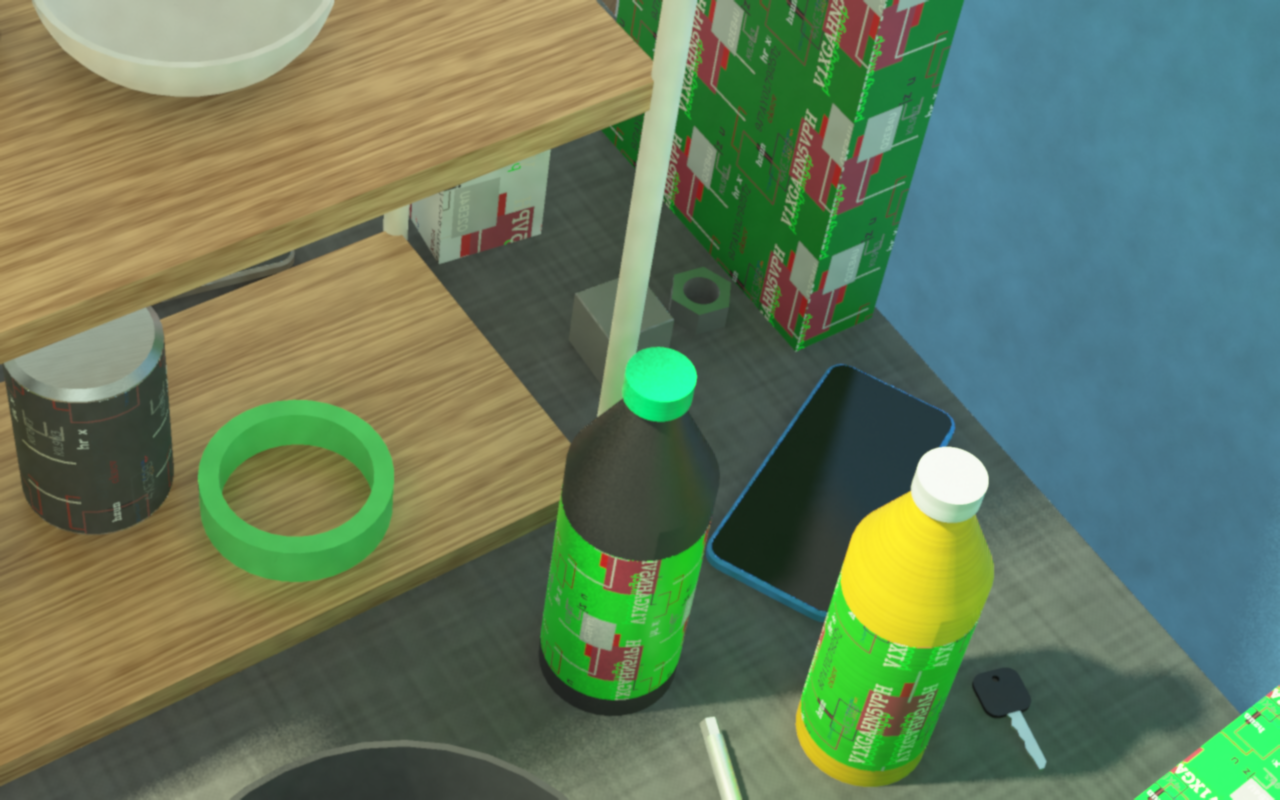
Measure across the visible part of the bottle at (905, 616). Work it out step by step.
Real size: about 6.3 cm
Opposite edges: (835, 589), (968, 642)
Apparent size = sqrt((968 - 835)^2 + (642 - 589)^2) = 143 px
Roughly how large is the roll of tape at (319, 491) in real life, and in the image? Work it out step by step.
Real size: about 9.4 cm
Opposite edges: (199, 491), (392, 491)
Apparent size = 392 - 199 = 193 px
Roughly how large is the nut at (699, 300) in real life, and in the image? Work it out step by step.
Real size: about 3.3 cm
Opposite edges: (670, 298), (728, 303)
Apparent size = sqrt((728 - 670)^2 + (303 - 298)^2) = 58 px
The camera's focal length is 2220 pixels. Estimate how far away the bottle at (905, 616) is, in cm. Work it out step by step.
Depth = focal length * real size / apparent size = 2220 * 6.3 / 143 = 97.8 cm
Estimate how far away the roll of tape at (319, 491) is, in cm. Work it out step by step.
Depth = focal length * real size / apparent size = 2220 * 9.4 / 193 = 108.1 cm
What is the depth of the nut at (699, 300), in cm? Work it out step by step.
Depth = focal length * real size / apparent size = 2220 * 3.3 / 58 = 126.3 cm
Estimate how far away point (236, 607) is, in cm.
106.8
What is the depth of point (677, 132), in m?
1.257
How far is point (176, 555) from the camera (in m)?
1.084
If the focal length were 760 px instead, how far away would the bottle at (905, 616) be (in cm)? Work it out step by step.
Depth = focal length * real size / apparent size = 760 * 6.3 / 143 = 33.5 cm
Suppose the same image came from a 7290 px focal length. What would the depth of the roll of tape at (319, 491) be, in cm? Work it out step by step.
Depth = focal length * real size / apparent size = 7290 * 9.4 / 193 = 355.1 cm
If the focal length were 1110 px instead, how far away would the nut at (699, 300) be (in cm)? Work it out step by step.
Depth = focal length * real size / apparent size = 1110 * 3.3 / 58 = 63.2 cm
